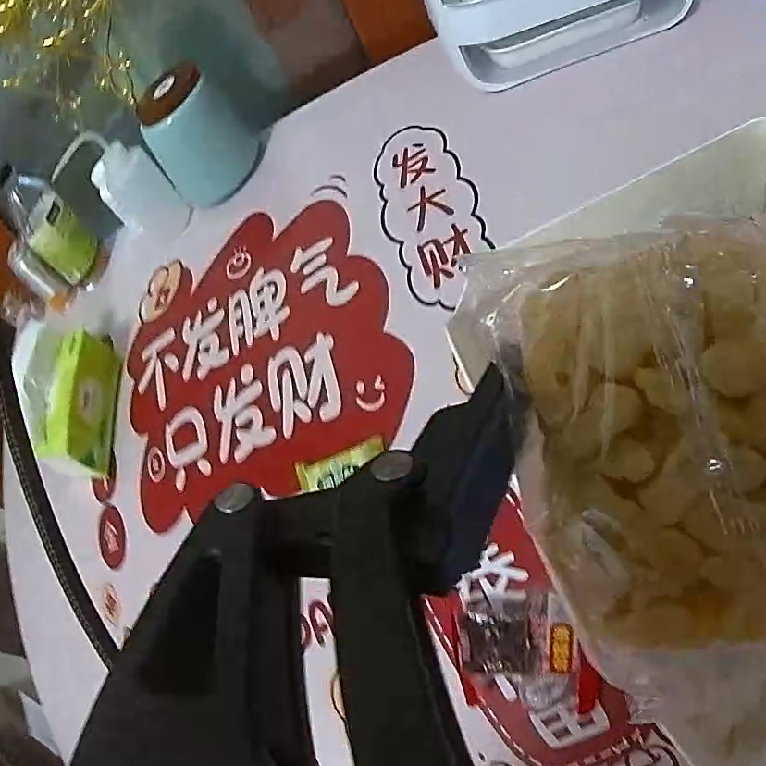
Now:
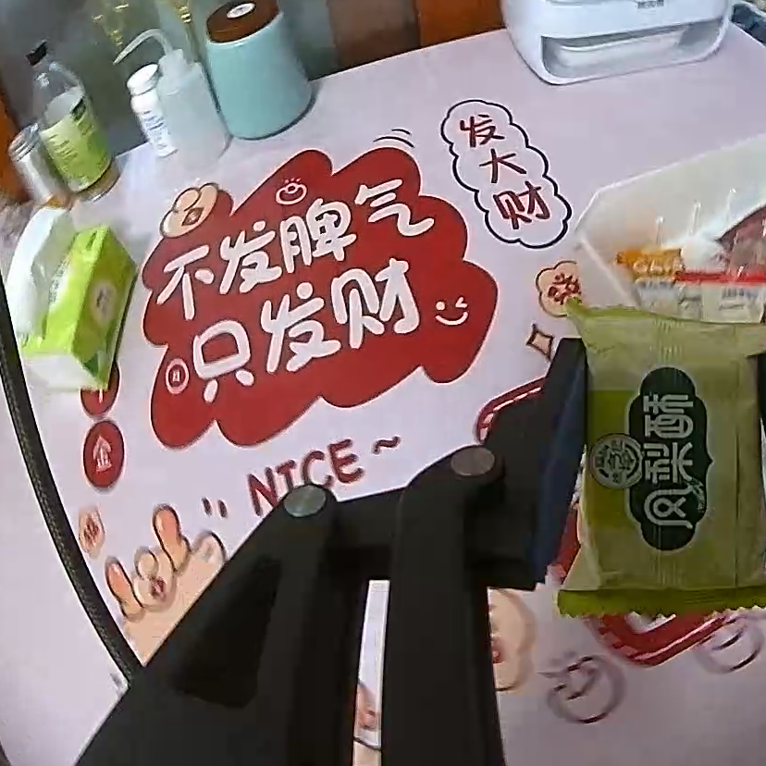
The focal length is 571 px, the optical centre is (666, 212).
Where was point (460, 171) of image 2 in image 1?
[387, 220]
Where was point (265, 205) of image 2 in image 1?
[217, 281]
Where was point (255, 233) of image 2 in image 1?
[209, 313]
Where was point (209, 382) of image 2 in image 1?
[179, 471]
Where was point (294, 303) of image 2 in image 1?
[239, 389]
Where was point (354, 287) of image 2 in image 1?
[287, 368]
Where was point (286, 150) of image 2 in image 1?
[237, 215]
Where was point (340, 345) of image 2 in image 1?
[276, 434]
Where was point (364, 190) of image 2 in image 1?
[299, 254]
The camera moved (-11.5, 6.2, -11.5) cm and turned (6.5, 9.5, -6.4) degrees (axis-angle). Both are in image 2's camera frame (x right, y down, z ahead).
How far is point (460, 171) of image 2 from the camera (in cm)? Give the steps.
In image 1: (387, 220)
Lens distortion: too large to triangulate
Depth ~ 51.4 cm
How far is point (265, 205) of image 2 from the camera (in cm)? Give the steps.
In image 1: (217, 281)
Lens distortion: too large to triangulate
Depth ~ 44.8 cm
